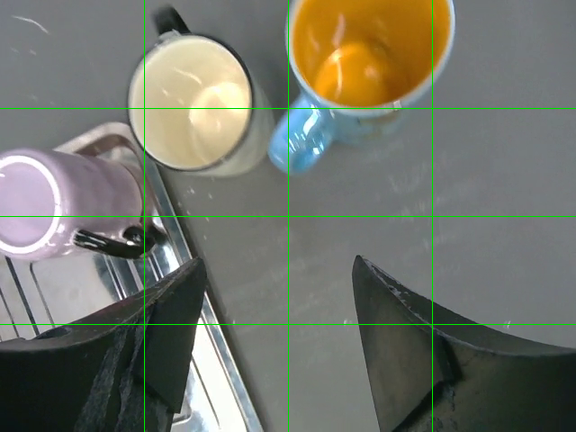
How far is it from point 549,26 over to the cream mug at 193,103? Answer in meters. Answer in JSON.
{"estimate_m": 0.285}
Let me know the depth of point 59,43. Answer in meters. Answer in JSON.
{"estimate_m": 0.333}
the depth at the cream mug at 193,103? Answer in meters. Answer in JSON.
{"estimate_m": 0.300}
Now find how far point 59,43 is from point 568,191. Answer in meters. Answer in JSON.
{"estimate_m": 0.463}
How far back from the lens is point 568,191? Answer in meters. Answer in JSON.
{"estimate_m": 0.269}
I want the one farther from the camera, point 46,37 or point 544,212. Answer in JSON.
{"estimate": "point 46,37"}
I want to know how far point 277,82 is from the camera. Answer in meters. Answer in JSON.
{"estimate_m": 0.301}
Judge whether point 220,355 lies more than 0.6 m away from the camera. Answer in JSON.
{"estimate": false}
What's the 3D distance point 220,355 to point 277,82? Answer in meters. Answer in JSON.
{"estimate_m": 0.247}
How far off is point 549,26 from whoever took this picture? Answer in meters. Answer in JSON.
{"estimate_m": 0.265}
